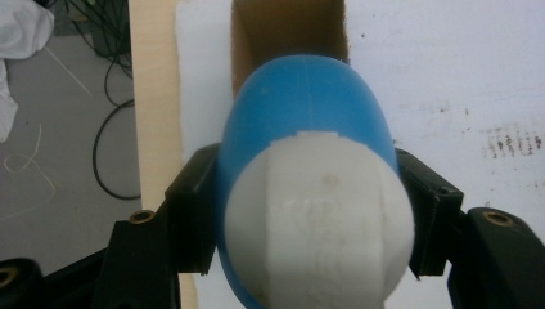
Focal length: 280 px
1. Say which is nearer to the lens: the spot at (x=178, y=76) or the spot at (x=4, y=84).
the spot at (x=178, y=76)
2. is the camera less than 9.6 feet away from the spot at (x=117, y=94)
yep
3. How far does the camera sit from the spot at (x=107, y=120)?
4.0 feet
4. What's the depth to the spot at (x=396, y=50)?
1.3 feet
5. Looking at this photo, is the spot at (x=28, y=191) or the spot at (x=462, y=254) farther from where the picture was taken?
the spot at (x=28, y=191)
